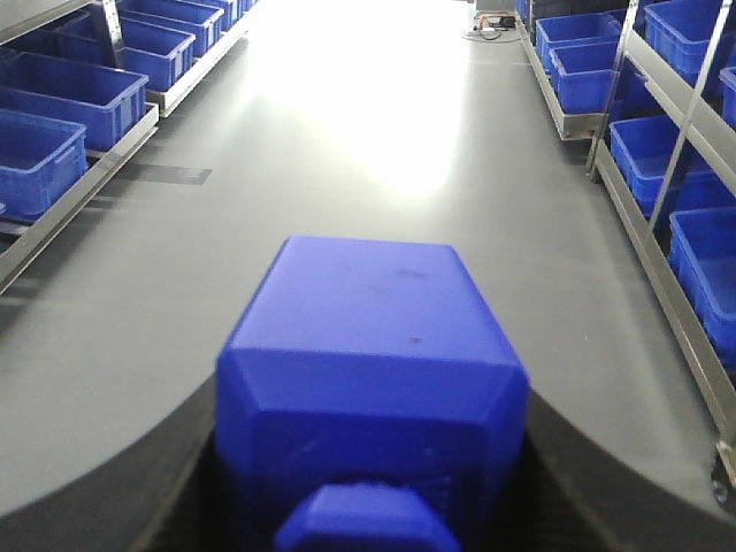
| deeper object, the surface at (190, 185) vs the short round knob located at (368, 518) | The surface at (190, 185). |
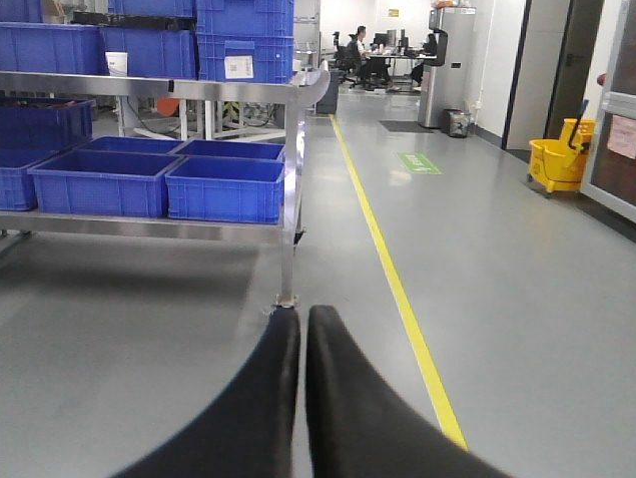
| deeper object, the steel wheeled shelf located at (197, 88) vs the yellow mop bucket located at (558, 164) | The yellow mop bucket. |
